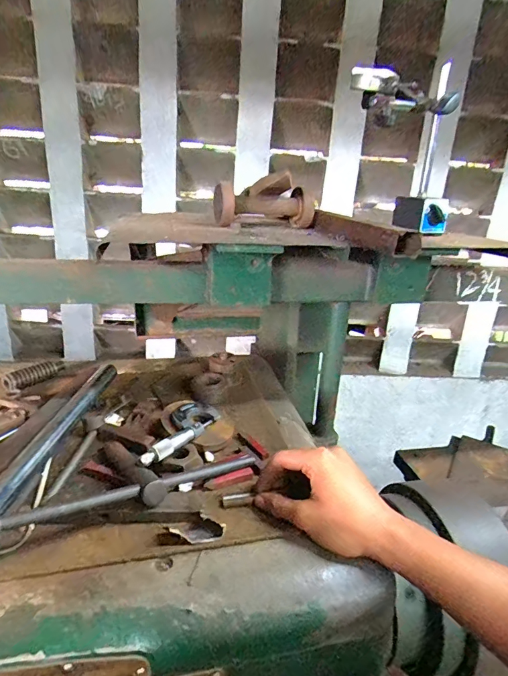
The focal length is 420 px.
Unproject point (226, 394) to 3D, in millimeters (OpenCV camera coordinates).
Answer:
(-40, 83, 617)

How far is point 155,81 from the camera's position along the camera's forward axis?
1.259 m

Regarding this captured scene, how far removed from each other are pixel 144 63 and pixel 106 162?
0.316m

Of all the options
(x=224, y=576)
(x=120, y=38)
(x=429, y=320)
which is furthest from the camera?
(x=429, y=320)

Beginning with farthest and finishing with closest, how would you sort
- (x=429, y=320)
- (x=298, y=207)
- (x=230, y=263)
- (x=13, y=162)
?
(x=429, y=320) → (x=13, y=162) → (x=298, y=207) → (x=230, y=263)

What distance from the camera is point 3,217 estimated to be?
4.770 ft

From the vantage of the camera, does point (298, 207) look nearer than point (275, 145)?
Yes

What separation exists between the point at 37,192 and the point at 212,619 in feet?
4.858

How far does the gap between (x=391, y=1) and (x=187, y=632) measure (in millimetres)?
1496

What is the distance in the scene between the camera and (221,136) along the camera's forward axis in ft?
4.441

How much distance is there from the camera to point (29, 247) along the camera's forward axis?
146.3 cm

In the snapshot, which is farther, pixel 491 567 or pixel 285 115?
pixel 285 115

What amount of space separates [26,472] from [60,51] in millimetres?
1323

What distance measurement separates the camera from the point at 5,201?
1.434 m

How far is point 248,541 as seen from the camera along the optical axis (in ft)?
1.241

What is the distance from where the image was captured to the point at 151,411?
0.566m

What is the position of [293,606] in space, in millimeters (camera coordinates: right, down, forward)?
(32, 216, 339)

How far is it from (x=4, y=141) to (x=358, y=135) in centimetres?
112.0

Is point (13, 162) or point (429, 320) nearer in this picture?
point (13, 162)

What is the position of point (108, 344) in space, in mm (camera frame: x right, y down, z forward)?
(-590, 26, 1701)

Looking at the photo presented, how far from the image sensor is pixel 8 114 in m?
1.312

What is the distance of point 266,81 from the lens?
4.190 feet

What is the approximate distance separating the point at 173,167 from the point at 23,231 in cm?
55.9
